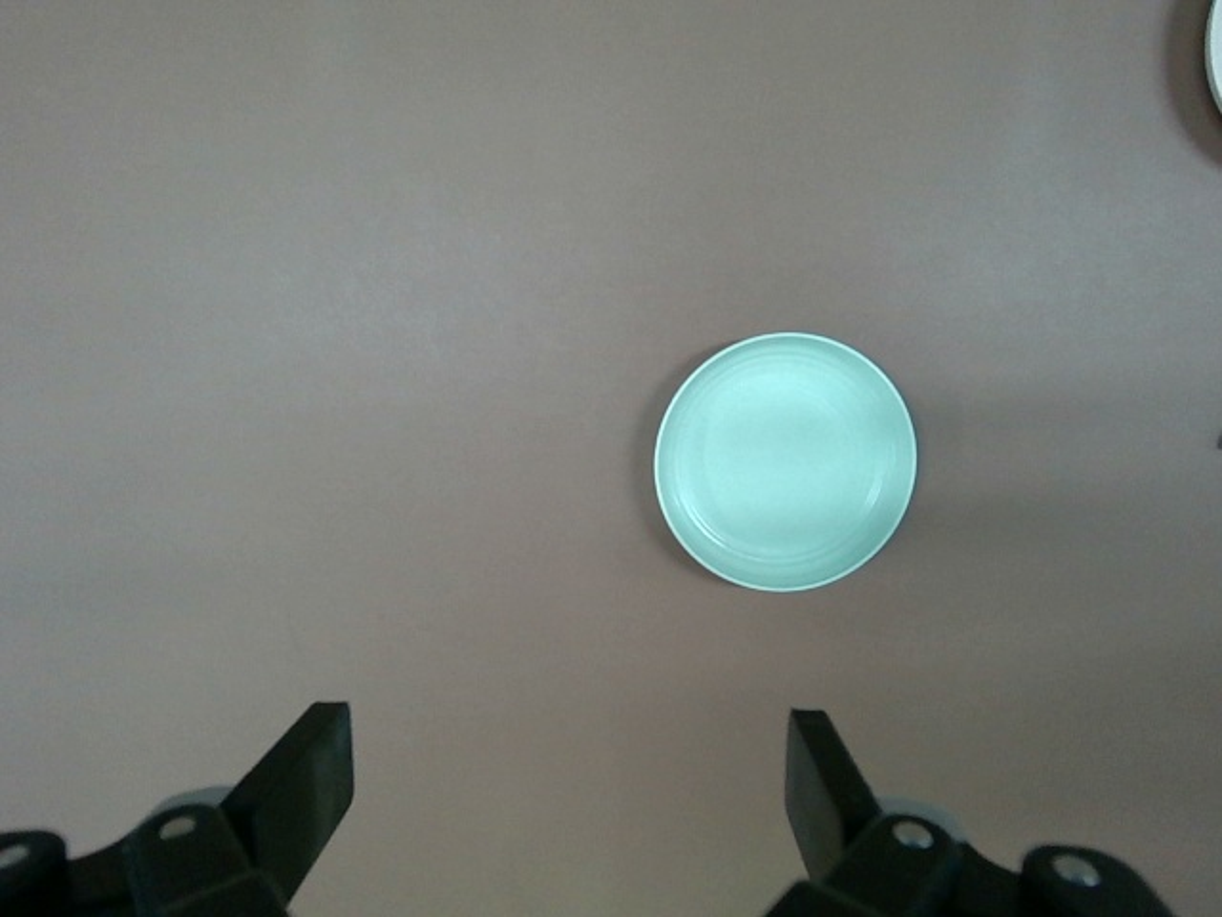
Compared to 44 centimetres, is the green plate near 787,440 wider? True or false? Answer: false
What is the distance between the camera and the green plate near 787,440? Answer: 0.583 metres
